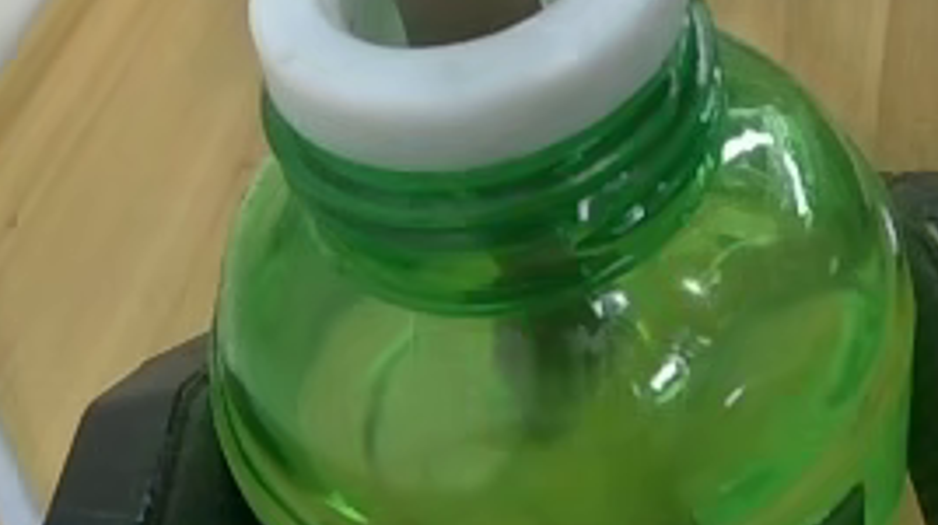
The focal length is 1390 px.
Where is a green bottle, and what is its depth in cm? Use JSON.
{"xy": [561, 306], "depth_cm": 7.3}
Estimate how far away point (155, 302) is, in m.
0.234
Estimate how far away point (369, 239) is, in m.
0.071
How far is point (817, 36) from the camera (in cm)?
25.6
